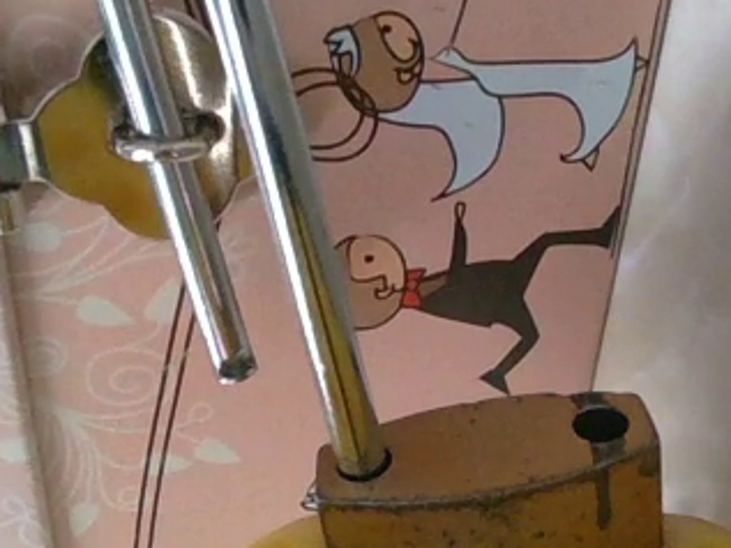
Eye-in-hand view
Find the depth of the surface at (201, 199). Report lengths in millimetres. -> 88 mm
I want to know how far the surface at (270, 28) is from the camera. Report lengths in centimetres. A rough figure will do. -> 7 cm
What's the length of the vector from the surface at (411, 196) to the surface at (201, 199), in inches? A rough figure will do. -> 1 in
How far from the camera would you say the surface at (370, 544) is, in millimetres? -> 80 mm
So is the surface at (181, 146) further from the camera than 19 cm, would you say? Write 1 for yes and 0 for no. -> 0
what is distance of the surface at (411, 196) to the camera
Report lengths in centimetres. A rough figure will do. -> 10 cm
